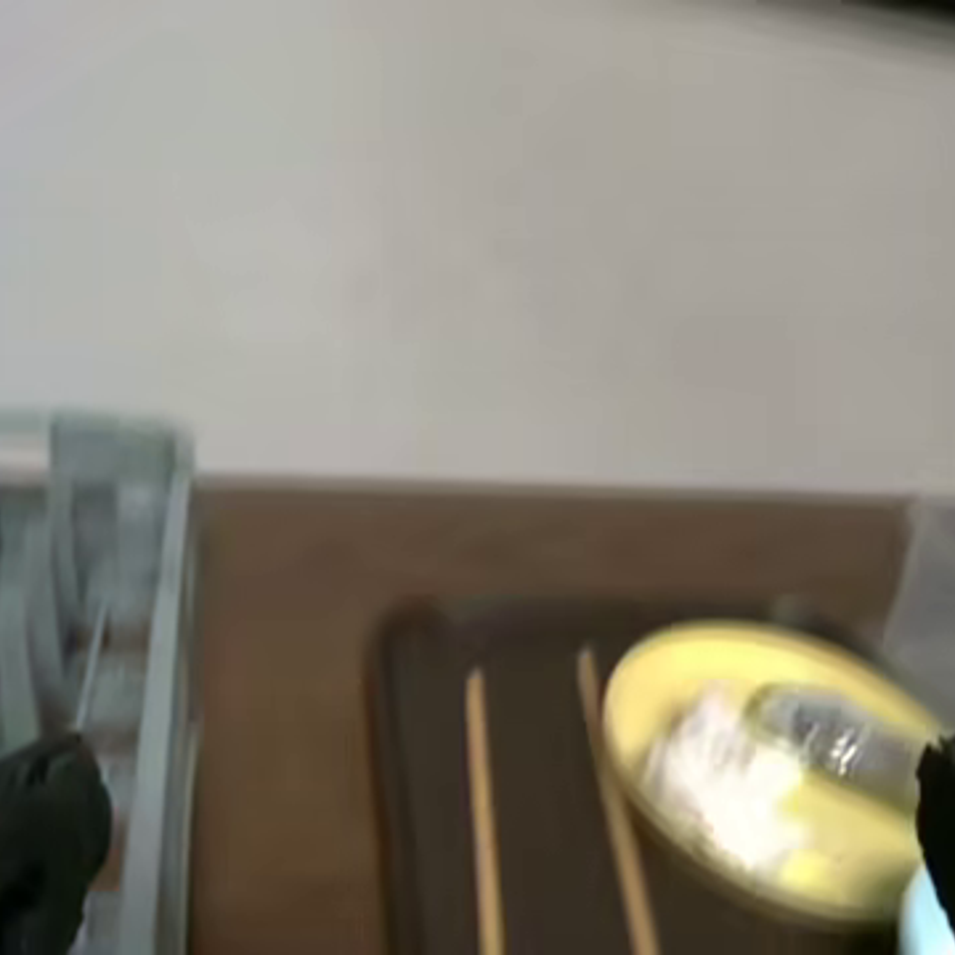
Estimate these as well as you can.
### How far in front of the end effector tip, along its axis, is the yellow plate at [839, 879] (m)?
0.187 meters

### Is the yellow plate found on the right side of the jaws from the camera's view?
Yep

### Is the dark brown tray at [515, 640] still farther away than 0.54 meters along the line the tool tip is pointing?
Nope

### sideways offset the dark brown tray vs gripper
Give it in m.
Right: 0.004 meters

